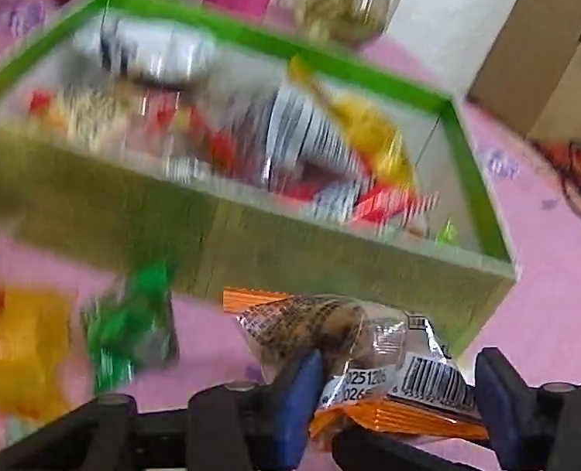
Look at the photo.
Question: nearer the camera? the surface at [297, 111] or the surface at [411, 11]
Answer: the surface at [297, 111]

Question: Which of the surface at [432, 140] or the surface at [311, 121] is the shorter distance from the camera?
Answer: the surface at [311, 121]

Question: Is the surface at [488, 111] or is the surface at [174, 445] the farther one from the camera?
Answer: the surface at [488, 111]

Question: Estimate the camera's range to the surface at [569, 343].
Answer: ~337 mm

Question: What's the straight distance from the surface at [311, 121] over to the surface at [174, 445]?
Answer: ~211 mm

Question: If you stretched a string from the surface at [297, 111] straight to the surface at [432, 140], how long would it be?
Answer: ~173 mm

